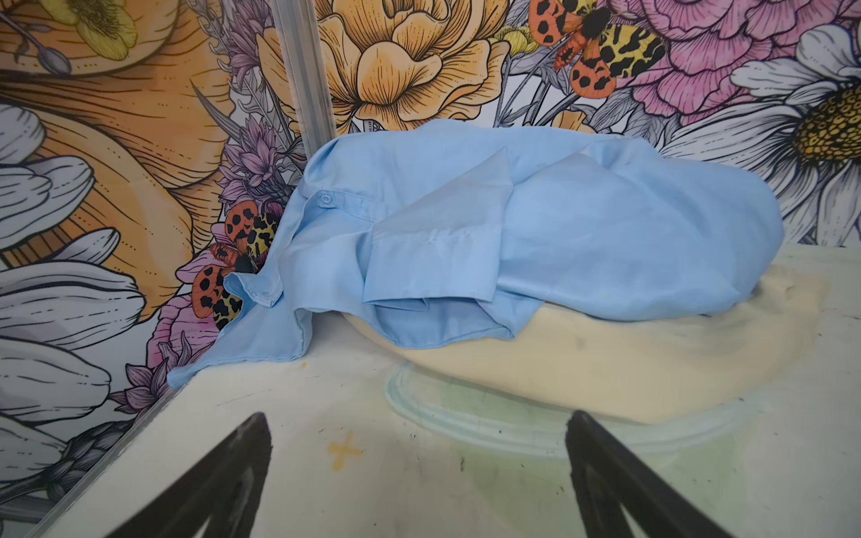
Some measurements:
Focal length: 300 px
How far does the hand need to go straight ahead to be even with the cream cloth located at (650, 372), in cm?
8.5
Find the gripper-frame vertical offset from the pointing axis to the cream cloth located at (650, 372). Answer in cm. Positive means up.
-6.5
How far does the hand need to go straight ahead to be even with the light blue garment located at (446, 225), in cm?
15.9
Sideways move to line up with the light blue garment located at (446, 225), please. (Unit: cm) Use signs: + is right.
+2.3
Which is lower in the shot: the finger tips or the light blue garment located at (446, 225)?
the finger tips
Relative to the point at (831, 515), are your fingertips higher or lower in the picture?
higher
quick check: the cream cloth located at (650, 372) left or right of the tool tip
right
